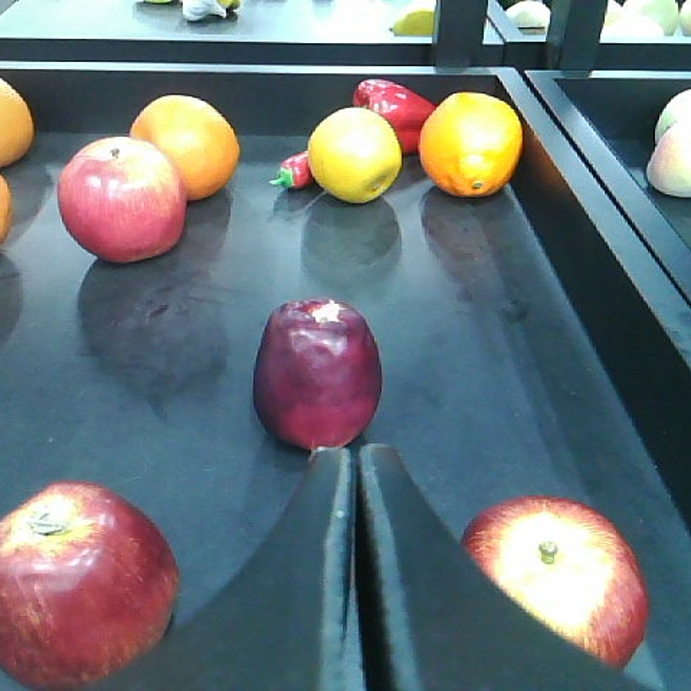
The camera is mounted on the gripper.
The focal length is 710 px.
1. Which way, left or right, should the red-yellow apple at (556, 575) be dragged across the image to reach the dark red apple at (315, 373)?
left
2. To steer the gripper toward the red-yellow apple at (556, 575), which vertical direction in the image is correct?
down
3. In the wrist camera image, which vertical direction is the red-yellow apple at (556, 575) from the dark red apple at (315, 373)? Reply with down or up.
down
